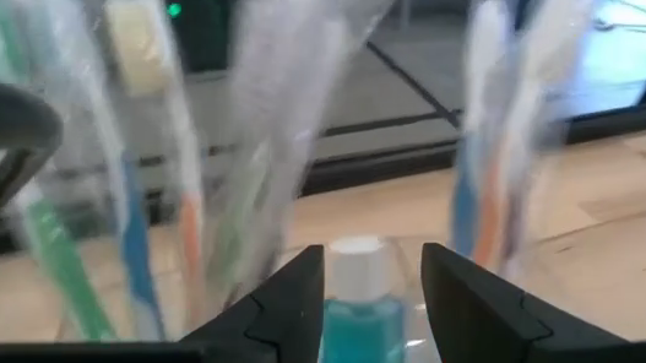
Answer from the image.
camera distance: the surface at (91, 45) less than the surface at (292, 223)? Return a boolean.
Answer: True
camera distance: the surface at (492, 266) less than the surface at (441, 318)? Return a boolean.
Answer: False
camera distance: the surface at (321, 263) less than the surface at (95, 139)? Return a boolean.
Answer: True
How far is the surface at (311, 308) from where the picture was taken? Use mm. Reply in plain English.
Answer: I'd say 80 mm.
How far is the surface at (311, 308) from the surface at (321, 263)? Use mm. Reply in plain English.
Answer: I'd say 13 mm.
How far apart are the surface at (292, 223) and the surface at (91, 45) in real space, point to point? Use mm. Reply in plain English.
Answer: 187 mm or so.
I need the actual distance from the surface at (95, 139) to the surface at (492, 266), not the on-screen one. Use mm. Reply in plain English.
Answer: About 146 mm apart.
